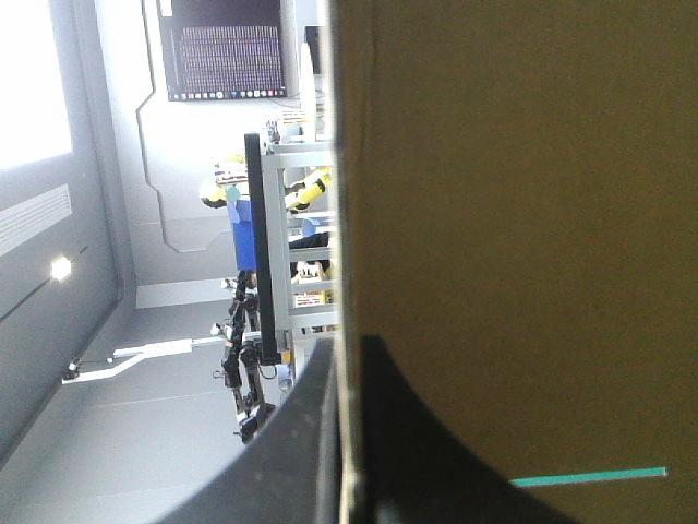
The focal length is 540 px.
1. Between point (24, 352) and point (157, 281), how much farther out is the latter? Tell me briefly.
Point (157, 281) is more remote from the camera than point (24, 352) by 1.3 meters.
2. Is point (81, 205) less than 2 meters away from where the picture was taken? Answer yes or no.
no
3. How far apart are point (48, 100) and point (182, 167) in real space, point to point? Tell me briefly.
A straight line from point (48, 100) to point (182, 167) would be 1.1 meters long.
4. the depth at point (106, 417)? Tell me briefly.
The z-distance from the camera to point (106, 417) is 3.3 meters.
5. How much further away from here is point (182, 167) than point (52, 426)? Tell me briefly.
The difference in camera distance, point (182, 167) minus point (52, 426), is 1.1 meters.
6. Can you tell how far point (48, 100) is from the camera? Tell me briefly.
The camera sees point (48, 100) at a depth of 3.6 meters.
